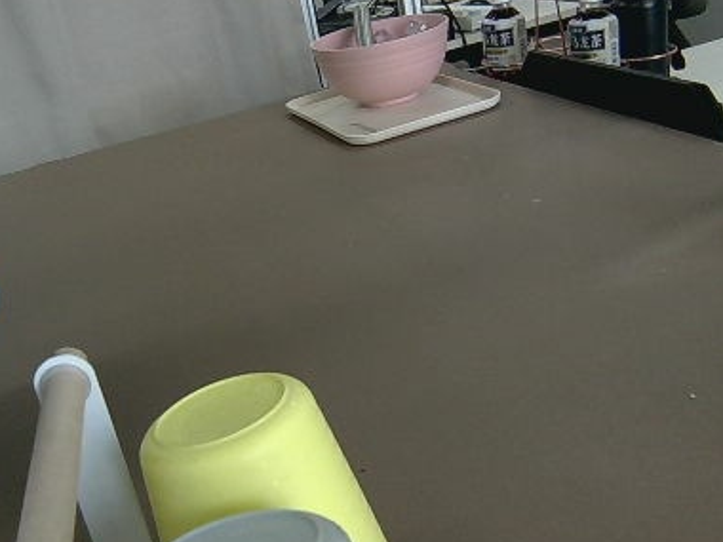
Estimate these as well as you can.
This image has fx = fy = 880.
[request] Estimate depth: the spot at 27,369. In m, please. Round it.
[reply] About 0.69 meters
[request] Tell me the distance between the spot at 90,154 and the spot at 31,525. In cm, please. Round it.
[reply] About 118 centimeters
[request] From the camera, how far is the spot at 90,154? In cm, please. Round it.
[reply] About 132 centimeters
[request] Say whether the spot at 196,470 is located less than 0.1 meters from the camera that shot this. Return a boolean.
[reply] False
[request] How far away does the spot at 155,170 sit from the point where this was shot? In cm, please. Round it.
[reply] About 117 centimeters
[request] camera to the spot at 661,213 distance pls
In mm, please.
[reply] About 740 millimeters
